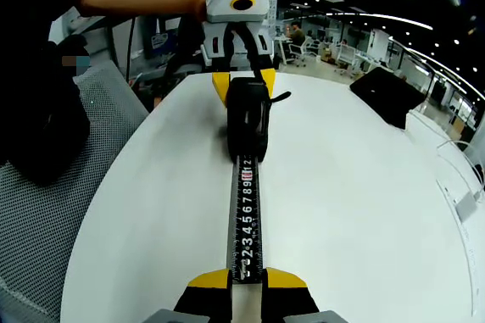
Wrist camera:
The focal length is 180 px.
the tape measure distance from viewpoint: 15cm
